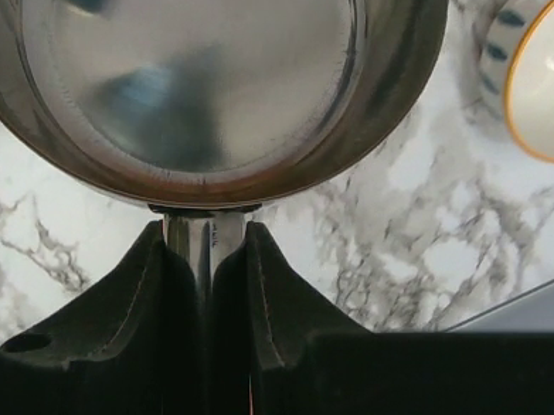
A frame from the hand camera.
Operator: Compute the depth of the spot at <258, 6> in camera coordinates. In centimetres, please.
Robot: 13.8cm
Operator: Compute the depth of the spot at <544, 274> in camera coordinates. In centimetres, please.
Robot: 46.2cm
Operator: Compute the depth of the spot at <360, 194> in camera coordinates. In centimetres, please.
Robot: 36.2cm
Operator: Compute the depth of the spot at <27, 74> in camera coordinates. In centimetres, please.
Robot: 12.6cm
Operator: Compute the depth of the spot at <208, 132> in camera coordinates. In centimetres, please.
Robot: 13.4cm
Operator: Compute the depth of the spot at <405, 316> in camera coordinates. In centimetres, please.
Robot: 44.5cm
